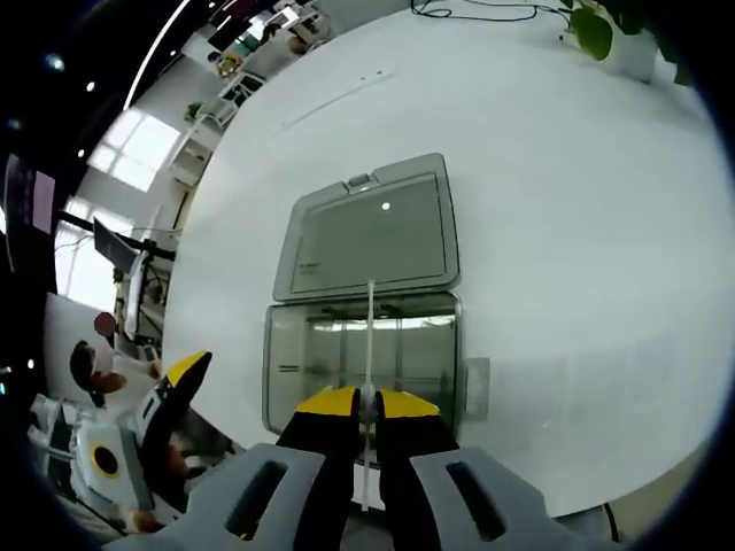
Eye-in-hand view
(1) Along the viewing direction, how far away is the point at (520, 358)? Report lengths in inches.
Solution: Close to 5.5 inches.
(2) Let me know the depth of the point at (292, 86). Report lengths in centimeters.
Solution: Somewhere near 51.3 centimeters.
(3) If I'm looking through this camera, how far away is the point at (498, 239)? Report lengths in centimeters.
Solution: 16.7 centimeters or so.
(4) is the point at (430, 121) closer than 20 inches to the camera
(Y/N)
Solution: Y.
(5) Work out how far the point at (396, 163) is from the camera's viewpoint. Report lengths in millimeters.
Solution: Roughly 196 millimeters from the viewpoint.
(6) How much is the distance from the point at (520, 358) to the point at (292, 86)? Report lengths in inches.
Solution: It comes to 31.3 inches.
